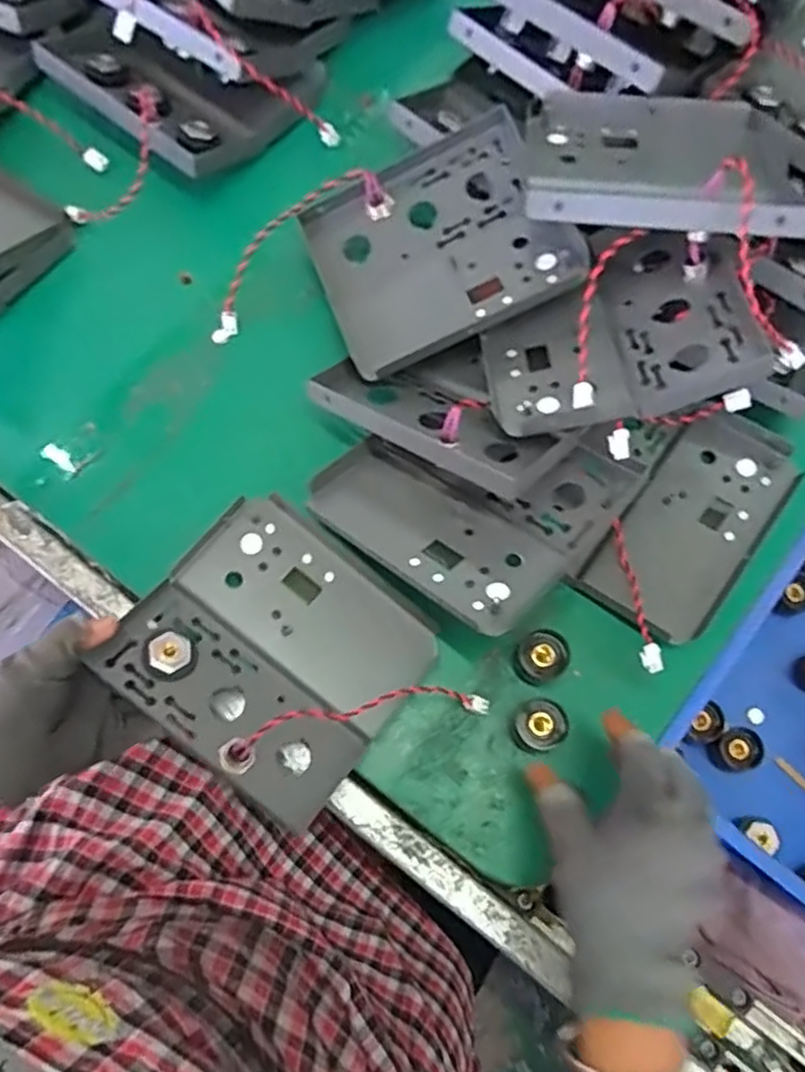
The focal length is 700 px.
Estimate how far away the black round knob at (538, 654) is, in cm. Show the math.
Edges: (513, 657), (570, 657)
True span ≈ 3.5 cm
Span in pixels = 570 - 513 = 57 px
Depth = focal length * true span / span in pixels = 700 * 3.5 / 57 = 43.0 cm
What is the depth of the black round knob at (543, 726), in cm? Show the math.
Edges: (511, 726), (568, 726)
True span ≈ 3.4 cm
Span in pixels = 568 - 511 = 57 px
Depth = focal length * true span / span in pixels = 700 * 3.4 / 57 = 41.8 cm
